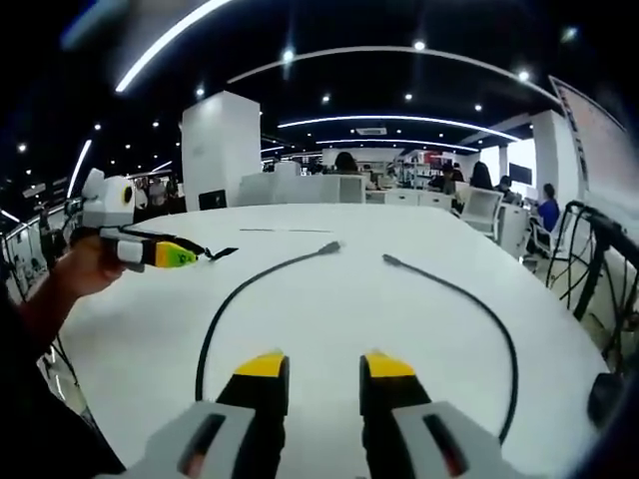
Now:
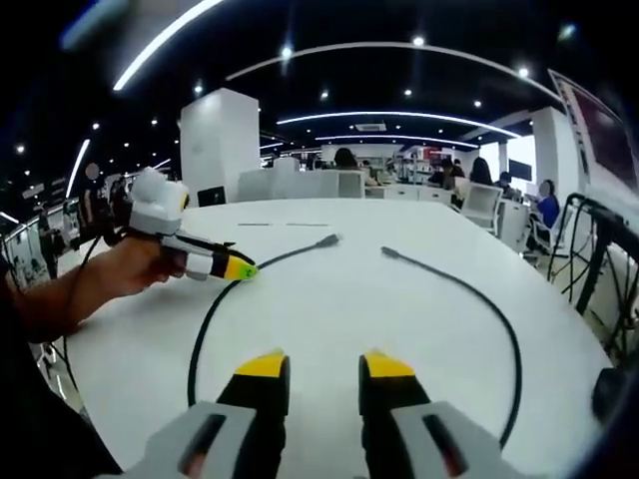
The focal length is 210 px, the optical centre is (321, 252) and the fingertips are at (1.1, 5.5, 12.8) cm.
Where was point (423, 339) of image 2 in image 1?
[424, 346]
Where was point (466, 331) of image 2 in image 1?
[465, 338]
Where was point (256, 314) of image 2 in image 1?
[260, 321]
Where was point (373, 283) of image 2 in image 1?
[375, 291]
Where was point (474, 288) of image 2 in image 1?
[473, 296]
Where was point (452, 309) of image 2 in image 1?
[452, 317]
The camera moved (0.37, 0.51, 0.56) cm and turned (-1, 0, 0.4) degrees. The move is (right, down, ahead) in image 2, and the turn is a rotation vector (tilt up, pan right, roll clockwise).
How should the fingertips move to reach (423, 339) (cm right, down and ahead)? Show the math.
Same point in image 1: (424, 346)
Lens distortion: too large to triangulate
Depth by eye ≈ 15.1 cm
Right of the camera ≈ 8.6 cm
Down from the camera ≈ 7.4 cm
Offset = (right, down, depth) - fingertips = (8.6, 7.4, 15.1) - (1.1, 5.5, 12.8) = (7.5, 1.9, 2.3) cm
Is that point where the fingertips would close? no
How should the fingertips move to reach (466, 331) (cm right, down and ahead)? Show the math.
Same point in image 1: (465, 338)
Lens distortion: too large to triangulate
Depth by eye ≈ 14.8 cm
Right of the camera ≈ 13.2 cm
Down from the camera ≈ 7.3 cm
Offset = (right, down, depth) - fingertips = (13.2, 7.3, 14.8) - (1.1, 5.5, 12.8) = (12.1, 1.8, 2.0) cm
Is that point where the fingertips would close? no
